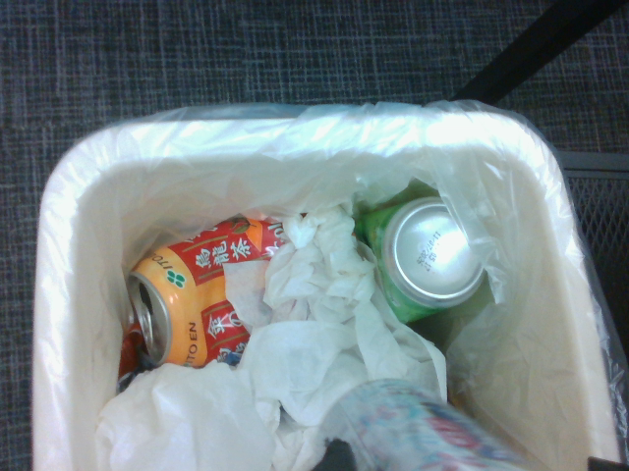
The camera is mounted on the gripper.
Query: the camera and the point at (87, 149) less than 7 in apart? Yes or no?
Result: no
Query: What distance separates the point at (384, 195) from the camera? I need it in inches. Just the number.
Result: 13.0
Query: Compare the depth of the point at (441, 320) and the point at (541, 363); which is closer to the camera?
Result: point at (541, 363)
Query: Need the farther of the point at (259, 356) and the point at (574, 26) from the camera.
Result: point at (574, 26)
